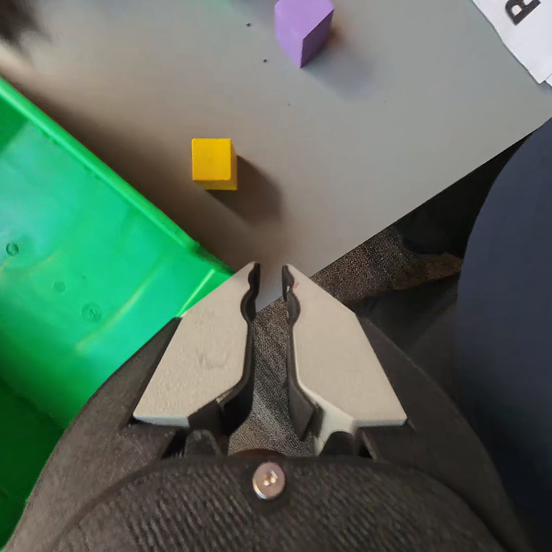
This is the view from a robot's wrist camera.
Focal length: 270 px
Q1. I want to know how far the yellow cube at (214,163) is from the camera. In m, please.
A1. roughly 0.174 m

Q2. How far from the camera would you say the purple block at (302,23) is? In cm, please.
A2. roughly 16.9 cm

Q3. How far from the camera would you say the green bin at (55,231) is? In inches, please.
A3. roughly 7.8 in

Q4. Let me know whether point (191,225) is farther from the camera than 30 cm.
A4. no

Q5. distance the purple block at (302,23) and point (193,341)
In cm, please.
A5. roughly 19.3 cm

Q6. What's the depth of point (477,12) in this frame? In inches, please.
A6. roughly 7.5 in

